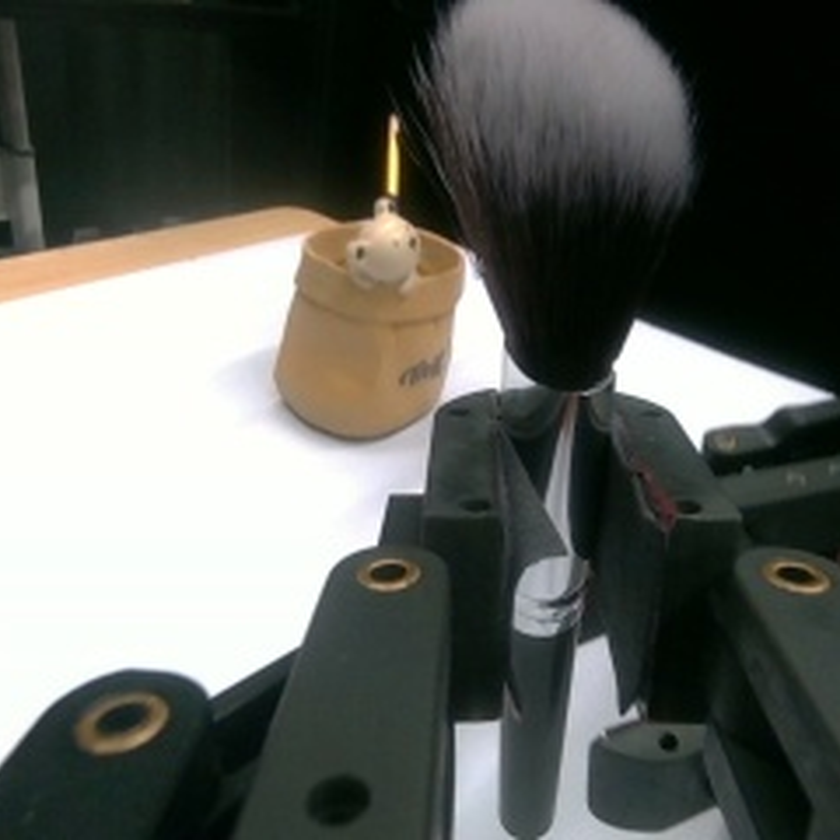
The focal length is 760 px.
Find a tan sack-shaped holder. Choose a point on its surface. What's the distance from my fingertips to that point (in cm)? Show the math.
Where the fingertips would meet: pixel (543, 464), depth ≈ 11.2 cm
Tan sack-shaped holder: pixel (365, 334), depth ≈ 31.9 cm
Ahead = object depth - fingertip depth = 31.9 - 11.2 = 20.7 cm
Right of the fingertips ≈ -5.5 cm
Down from the fingertips ≈ -4.3 cm
Total distance = √(ahead² + right² + down²) = √(20.7² + (-5.5)² + (-4.3)²) = 21.8 cm
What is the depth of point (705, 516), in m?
0.075
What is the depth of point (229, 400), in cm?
35.9
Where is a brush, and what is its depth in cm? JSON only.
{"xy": [551, 120], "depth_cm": 7.5}
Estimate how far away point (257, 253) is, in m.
0.521
